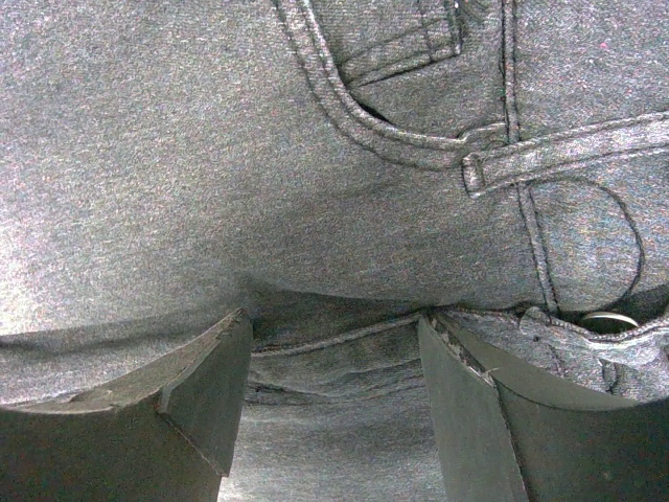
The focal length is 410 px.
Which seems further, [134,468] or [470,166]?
[470,166]

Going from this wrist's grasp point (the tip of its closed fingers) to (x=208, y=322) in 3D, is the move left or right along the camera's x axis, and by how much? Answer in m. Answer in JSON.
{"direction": "left", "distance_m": 0.046}

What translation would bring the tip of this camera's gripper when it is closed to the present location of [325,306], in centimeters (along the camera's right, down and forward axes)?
(-0.2, -0.4, 0.1)

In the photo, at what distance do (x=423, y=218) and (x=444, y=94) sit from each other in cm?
3.7

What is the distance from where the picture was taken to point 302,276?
0.139 meters

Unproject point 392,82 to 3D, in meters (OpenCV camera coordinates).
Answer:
(0.015, -0.047, 0.112)

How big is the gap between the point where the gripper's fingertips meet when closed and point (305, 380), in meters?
0.027

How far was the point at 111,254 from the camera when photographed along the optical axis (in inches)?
5.44

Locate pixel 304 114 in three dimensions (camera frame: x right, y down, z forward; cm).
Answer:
(-0.9, -3.9, 11.5)

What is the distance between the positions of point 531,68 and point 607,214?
50 millimetres

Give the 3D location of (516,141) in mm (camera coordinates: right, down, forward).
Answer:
(51, -32, 115)

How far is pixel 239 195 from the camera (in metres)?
0.127

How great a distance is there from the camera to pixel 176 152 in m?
0.126

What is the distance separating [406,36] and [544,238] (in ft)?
0.243

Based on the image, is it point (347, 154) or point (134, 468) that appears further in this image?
point (347, 154)

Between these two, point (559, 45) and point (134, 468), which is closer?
point (134, 468)

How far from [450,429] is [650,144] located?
0.097m

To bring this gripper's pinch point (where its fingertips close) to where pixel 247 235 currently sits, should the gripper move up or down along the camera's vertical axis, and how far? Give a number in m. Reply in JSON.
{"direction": "up", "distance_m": 0.029}

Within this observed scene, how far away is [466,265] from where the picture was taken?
13.4cm

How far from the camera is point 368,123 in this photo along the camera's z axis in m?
0.115

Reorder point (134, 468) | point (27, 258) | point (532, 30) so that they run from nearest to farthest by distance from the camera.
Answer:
1. point (134, 468)
2. point (532, 30)
3. point (27, 258)

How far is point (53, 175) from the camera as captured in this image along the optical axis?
13.0 centimetres

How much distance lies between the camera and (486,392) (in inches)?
3.25

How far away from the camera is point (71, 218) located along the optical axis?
135 millimetres

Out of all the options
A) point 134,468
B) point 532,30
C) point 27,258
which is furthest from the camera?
point 27,258

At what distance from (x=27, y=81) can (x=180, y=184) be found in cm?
5.2

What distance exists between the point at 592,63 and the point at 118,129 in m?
0.137
